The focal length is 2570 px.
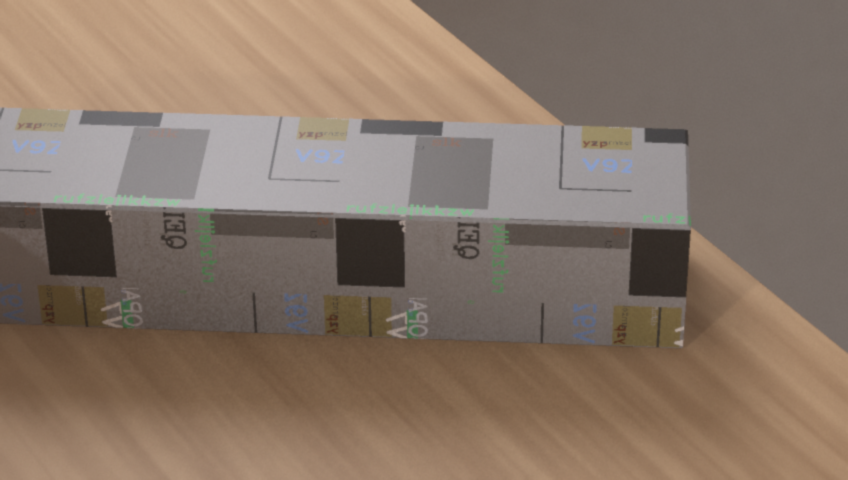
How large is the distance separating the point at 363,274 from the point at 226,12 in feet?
0.50

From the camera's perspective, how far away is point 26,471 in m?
0.57

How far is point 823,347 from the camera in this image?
60.5 centimetres

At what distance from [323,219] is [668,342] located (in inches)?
3.41

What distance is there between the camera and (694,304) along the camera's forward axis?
2.029 feet

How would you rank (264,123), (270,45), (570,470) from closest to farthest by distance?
(570,470) < (264,123) < (270,45)

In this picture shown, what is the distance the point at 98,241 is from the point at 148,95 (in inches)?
4.07

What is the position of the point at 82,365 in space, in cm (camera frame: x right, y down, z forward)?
(-8.0, 2.9, 60.1)

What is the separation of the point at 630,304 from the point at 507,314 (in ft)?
0.10

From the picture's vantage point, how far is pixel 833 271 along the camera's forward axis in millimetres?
1976

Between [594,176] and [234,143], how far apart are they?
8.6 cm

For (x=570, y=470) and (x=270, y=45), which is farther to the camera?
(x=270, y=45)

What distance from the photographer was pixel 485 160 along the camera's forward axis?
0.60 metres

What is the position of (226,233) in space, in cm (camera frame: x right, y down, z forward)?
(-4.6, -0.2, 59.2)

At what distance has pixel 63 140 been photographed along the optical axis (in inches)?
24.07

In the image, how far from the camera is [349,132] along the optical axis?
0.61 meters

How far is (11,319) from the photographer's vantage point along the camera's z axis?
612 millimetres

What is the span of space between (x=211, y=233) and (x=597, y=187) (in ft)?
0.29

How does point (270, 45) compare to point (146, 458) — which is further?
point (270, 45)

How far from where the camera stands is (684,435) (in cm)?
58.0

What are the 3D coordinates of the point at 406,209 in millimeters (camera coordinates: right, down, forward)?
(-4, -7, 588)

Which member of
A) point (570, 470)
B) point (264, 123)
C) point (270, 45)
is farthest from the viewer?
point (270, 45)
